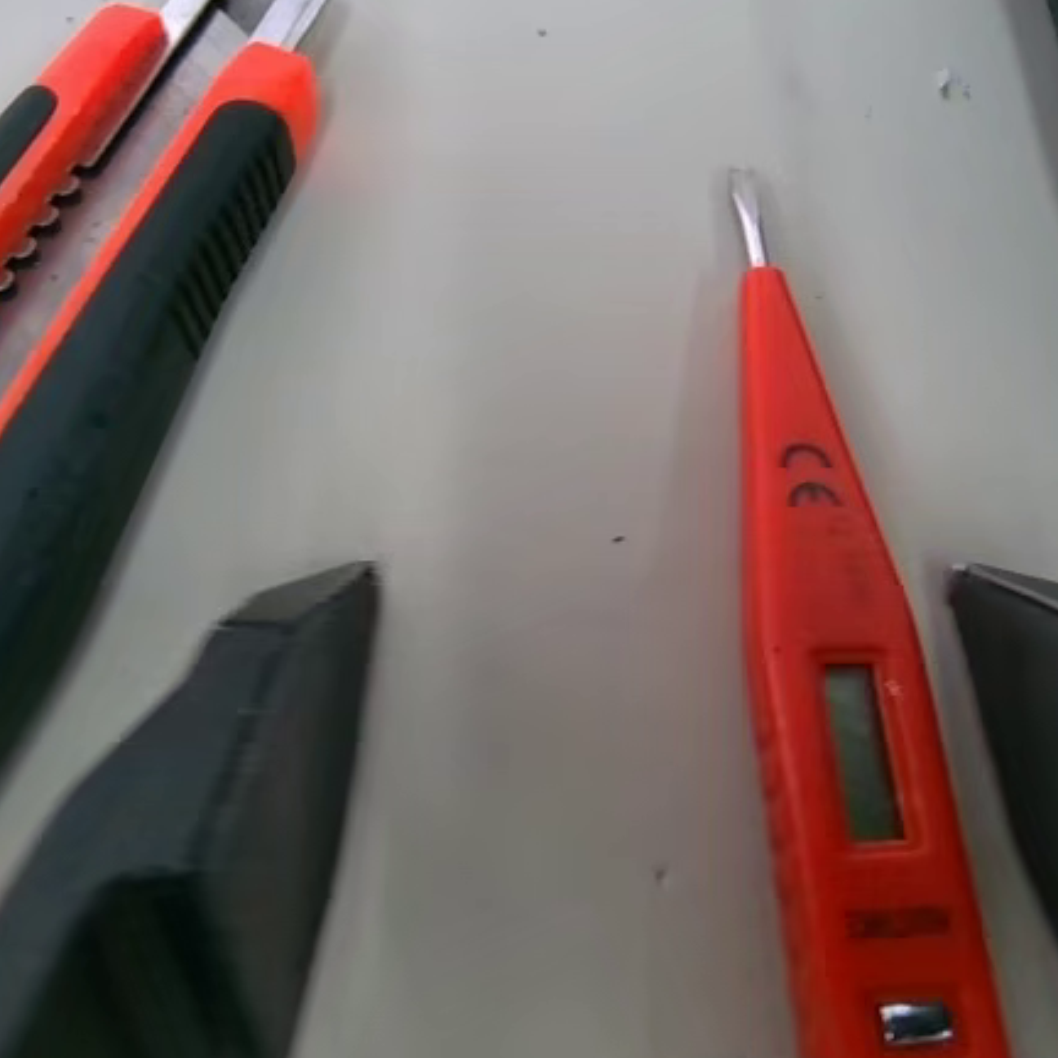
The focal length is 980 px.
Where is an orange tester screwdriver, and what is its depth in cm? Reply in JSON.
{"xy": [887, 949], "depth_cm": 8.1}
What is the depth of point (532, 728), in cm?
9.8
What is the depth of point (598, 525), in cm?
10.6
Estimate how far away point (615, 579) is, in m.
0.10
